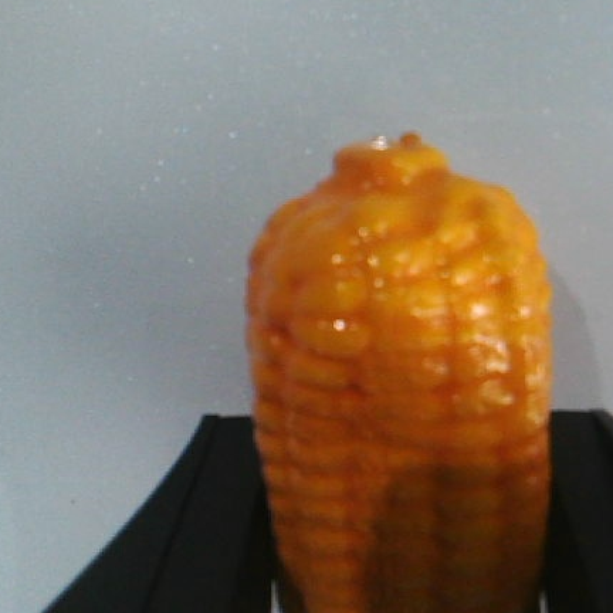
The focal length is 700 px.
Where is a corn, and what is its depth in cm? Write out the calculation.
Pixel: (396, 298)
Opposite edges: (254, 384), (549, 384)
Size in pixels = 549 - 254 = 295 px
Real size ≈ 3.6 cm
Distance from the camera = focal length × real size / size in pixels = 700 × 3.6 / 295 = 8.5 cm
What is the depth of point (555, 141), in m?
0.114
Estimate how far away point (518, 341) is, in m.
0.082
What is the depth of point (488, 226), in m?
0.082
